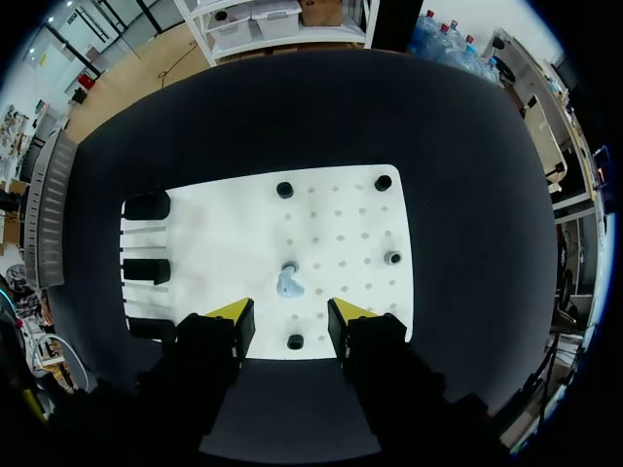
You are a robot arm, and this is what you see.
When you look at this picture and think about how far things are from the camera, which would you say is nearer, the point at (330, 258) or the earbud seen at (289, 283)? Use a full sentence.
Out of the point at (330, 258) and the earbud seen at (289, 283), closest to the camera is the earbud seen at (289, 283).
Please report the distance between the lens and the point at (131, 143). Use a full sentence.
From the viewpoint of this photo, the point at (131, 143) is 7.8 in away.
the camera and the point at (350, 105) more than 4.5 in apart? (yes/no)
Yes
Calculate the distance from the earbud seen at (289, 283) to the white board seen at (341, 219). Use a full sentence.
Taking depth into account, the earbud seen at (289, 283) and the white board seen at (341, 219) are 2.6 in apart.
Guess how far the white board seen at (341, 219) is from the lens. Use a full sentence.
The range from the camera to the white board seen at (341, 219) is 6.2 in.
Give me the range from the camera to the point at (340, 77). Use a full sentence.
From where the picture was taken, the point at (340, 77) is about 7.3 in away.
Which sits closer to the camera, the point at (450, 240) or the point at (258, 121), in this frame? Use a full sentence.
Weighing the point at (450, 240) against the point at (258, 121) for camera distance, the nearer is the point at (450, 240).
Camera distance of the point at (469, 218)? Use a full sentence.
The depth of the point at (469, 218) is 6.1 in.
